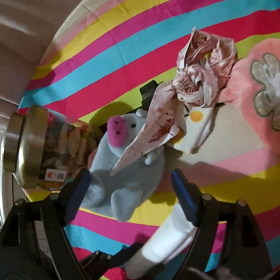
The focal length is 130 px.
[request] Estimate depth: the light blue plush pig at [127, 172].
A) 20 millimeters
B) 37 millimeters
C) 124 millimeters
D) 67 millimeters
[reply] C)
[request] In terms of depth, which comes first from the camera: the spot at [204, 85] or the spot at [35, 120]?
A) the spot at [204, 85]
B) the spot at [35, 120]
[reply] A)
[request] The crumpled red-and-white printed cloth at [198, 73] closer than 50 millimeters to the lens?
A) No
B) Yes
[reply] A)
